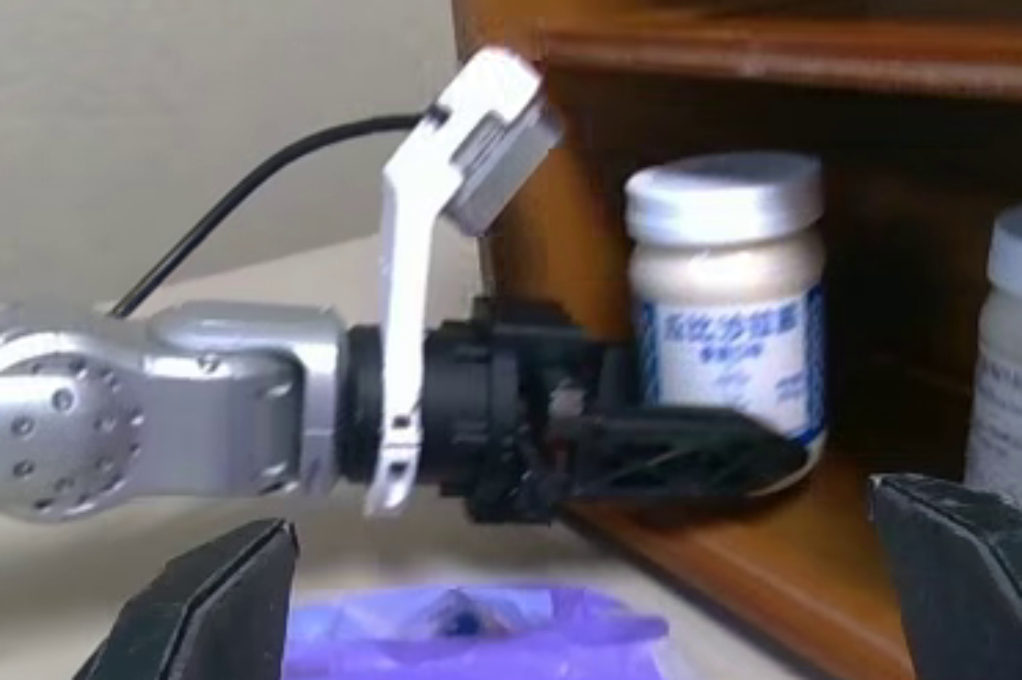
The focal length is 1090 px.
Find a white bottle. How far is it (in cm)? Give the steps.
Pixel: (725, 262)
Edges: (636, 310), (820, 307)
Size in pixels = √((820 - 636)² + (310 - 307)²) = 184 px
Real size ≈ 5.2 cm
Distance = focal length · real size / size in pixels = 1090 · 5.2 / 184 = 30.8 cm
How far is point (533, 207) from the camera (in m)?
0.351
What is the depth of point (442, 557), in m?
0.355
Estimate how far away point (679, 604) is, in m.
0.322
